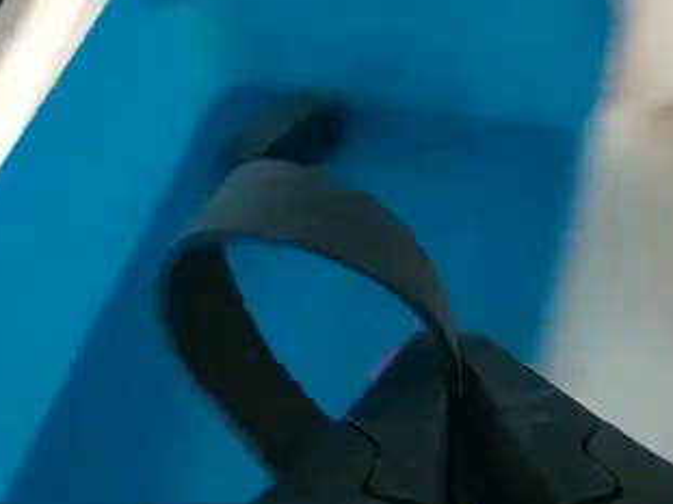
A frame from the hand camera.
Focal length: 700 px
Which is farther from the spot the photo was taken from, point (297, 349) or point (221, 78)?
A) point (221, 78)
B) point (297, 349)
A) point (221, 78)
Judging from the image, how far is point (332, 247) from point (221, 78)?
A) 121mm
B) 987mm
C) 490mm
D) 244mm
D) 244mm
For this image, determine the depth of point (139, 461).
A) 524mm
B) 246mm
B) 246mm
